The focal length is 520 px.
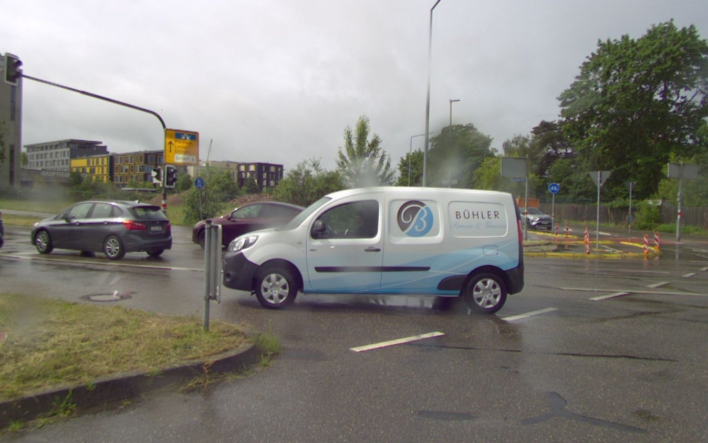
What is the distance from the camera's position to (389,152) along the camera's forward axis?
2967 centimetres

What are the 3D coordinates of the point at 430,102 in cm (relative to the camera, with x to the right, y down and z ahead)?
(312, -478, 2216)

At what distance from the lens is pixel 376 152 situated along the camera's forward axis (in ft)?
98.2

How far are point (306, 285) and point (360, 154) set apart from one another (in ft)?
74.5

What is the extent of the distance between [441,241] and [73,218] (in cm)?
1087

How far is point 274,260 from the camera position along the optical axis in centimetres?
773

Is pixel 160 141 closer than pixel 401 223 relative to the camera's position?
No

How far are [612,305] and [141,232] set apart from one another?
10531mm

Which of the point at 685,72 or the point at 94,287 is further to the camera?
the point at 685,72

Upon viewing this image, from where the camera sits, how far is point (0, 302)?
608 centimetres

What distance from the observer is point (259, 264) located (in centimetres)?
739

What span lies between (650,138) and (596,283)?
62447 millimetres

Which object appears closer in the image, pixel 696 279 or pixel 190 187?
pixel 696 279

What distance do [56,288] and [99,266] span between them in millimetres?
3383

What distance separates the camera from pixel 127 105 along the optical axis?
20.5 metres

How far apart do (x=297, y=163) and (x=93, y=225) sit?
16.5 metres

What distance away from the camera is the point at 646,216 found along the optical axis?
4734 cm

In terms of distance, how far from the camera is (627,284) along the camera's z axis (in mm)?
11564

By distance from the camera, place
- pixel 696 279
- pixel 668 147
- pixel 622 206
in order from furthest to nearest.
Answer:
pixel 668 147 > pixel 622 206 > pixel 696 279

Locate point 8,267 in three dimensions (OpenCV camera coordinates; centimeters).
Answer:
(-743, 97, 1048)

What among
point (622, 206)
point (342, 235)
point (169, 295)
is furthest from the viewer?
point (622, 206)

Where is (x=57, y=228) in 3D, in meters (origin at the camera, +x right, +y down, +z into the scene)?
(-8.27, 0.19, 13.73)

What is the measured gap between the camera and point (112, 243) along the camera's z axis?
13.1 m
